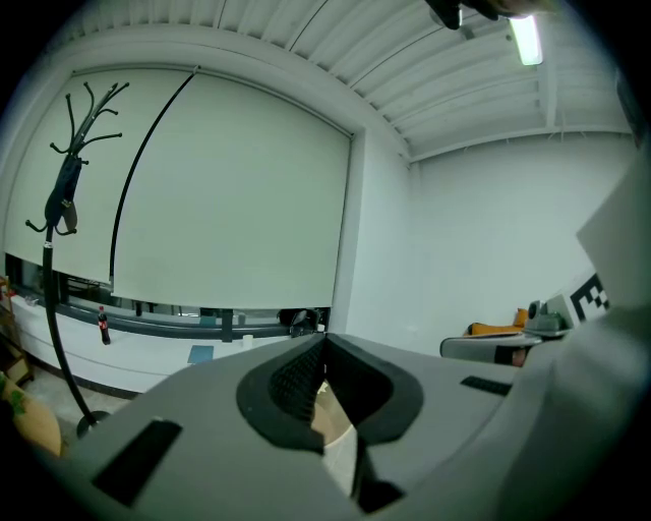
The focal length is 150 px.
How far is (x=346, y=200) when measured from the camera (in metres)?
1.47

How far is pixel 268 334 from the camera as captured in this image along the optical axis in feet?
3.94

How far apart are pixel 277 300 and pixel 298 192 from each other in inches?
34.65

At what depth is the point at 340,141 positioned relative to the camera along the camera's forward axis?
4.666ft

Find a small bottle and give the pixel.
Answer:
(102,323)

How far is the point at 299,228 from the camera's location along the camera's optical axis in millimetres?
1216

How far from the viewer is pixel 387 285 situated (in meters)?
1.58

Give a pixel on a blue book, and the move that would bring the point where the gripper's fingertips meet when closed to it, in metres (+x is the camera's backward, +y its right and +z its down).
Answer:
(201,353), offset (-0.627, -0.791, 0.550)

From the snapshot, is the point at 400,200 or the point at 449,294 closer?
the point at 449,294

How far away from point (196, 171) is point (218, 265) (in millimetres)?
657

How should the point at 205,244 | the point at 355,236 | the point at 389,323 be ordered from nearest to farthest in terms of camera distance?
the point at 205,244
the point at 355,236
the point at 389,323

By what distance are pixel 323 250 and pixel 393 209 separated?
972mm

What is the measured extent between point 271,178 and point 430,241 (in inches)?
74.11

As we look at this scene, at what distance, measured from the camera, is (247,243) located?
100.1 cm

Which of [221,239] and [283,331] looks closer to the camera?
[221,239]

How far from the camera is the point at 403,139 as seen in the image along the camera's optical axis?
5.409ft

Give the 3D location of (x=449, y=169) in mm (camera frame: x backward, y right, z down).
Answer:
(-1500, 1619, -1173)

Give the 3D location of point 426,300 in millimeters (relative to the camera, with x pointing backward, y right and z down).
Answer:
(-1644, 1250, 504)

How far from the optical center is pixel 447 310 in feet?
4.72
